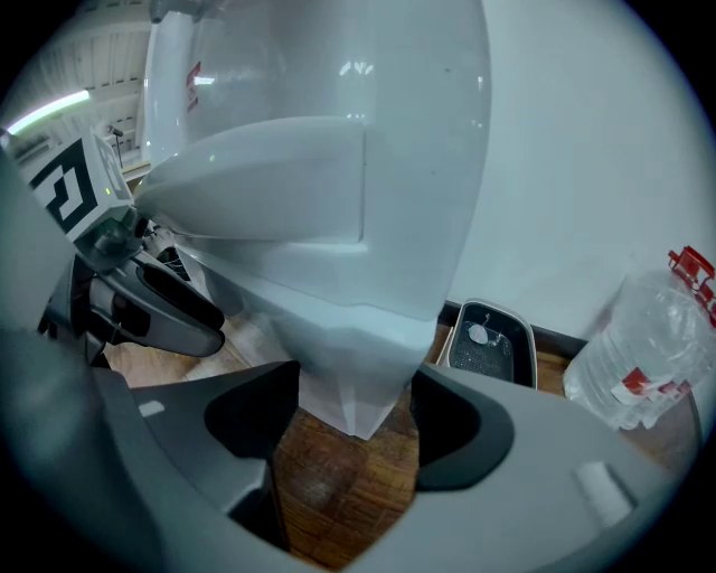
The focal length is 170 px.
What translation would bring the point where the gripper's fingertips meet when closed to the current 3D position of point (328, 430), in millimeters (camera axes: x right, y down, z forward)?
(-53, 254, 172)

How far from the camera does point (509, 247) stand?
0.26 meters

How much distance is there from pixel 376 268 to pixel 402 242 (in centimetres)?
1.1

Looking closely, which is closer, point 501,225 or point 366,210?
point 366,210

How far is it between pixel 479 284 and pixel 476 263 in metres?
0.05

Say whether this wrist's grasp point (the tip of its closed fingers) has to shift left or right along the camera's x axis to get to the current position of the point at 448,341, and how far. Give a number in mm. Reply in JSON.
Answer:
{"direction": "right", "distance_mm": 164}

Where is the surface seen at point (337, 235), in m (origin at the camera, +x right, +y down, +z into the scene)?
(-0.006, -0.014, 0.051)

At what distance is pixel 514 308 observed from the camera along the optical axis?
0.30 metres

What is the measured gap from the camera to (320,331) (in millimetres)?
62

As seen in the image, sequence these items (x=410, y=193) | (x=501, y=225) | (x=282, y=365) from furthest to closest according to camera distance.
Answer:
(x=501, y=225) → (x=282, y=365) → (x=410, y=193)

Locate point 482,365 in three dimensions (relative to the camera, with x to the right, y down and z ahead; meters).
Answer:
(0.234, 0.157, 0.253)

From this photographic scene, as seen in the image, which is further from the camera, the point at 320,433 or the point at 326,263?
the point at 320,433

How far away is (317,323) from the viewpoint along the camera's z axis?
60mm

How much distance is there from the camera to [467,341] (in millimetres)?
289

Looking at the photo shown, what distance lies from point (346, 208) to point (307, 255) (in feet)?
0.06

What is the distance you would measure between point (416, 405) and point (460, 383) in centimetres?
3.2

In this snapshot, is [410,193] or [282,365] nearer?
[410,193]

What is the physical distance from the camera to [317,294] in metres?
0.06

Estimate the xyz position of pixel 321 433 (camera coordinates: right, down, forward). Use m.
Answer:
(-0.074, 0.313, 0.273)

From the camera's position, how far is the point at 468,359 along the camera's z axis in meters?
0.26

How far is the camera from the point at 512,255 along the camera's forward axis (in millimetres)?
265

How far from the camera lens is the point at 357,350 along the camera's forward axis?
6.0 cm

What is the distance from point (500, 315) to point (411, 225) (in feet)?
1.26

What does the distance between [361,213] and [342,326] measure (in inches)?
1.45

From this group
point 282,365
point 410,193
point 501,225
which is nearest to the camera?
point 410,193

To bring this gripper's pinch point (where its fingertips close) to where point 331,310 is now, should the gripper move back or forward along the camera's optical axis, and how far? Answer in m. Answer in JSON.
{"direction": "back", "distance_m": 0.047}

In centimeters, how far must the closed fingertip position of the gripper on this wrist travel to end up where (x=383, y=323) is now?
6.8
